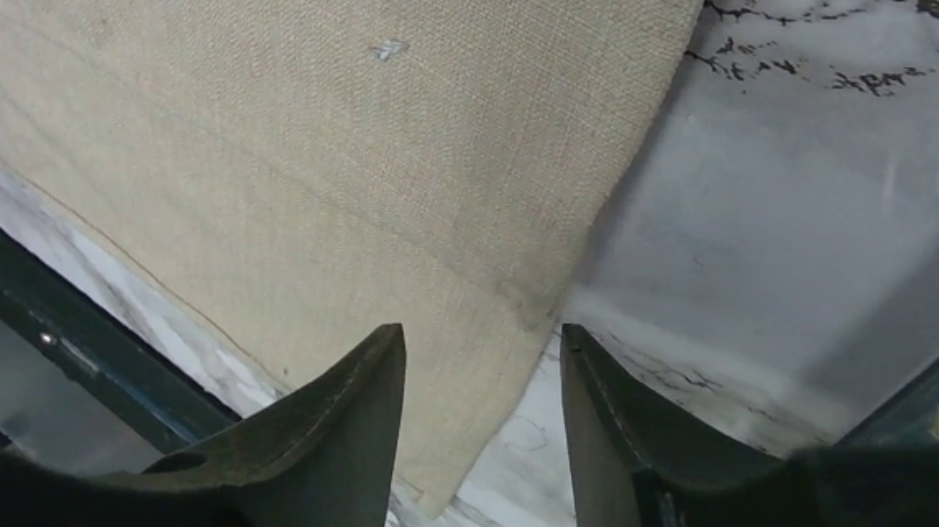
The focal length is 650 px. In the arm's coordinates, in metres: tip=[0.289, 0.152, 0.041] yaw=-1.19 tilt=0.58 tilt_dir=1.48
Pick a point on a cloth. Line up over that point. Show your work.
Cloth: at (343, 94)
Going straight down, the gripper lands at: (536, 276)
Offset right in the picture ≈ -0.056 m
Offset up in the picture ≈ 0.040 m
Picture right, in the arm's axes = (cos(yaw), sin(yaw)) = (cos(-1.19), sin(-1.19)) = (0.372, -0.928)
Picture up, in the arm's axes = (-sin(yaw), cos(yaw)) = (0.928, 0.372)
Move = offset right × picture right + offset up × picture up = -0.056 × (0.372, -0.928) + 0.040 × (0.928, 0.372) = (0.016, 0.067) m
Goal = tip + move = (0.289, 0.152) + (0.016, 0.067) = (0.305, 0.219) m
Length of the move = √(0.016² + 0.067²) = 0.069 m
Already lined up (within 0.02 m)? 0.069 ≥ 0.02, so no
